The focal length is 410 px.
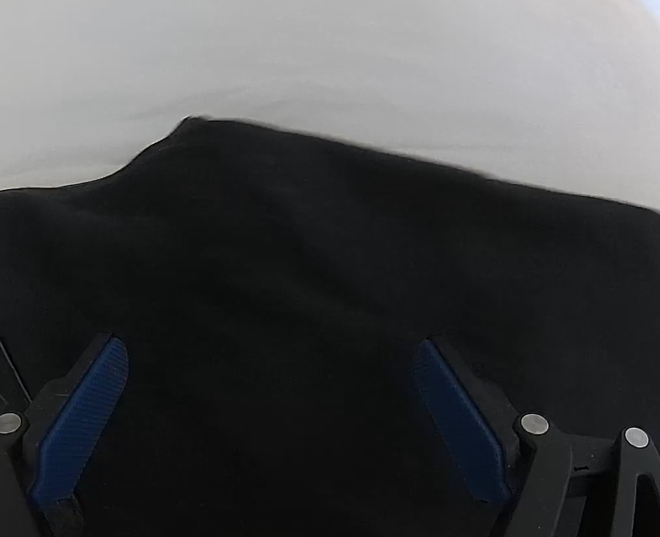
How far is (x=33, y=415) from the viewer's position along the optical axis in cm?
6.4

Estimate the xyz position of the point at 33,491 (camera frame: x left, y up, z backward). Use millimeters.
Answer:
(47, -39, -47)

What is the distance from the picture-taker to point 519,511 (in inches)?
2.08

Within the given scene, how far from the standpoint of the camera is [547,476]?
60mm

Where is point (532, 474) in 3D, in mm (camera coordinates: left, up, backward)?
(-38, -38, -61)

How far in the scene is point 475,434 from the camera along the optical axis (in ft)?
0.262

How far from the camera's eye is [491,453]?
2.82 inches

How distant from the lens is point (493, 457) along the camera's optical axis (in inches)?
2.77

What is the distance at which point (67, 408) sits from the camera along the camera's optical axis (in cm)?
6.9

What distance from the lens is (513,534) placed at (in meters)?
0.048
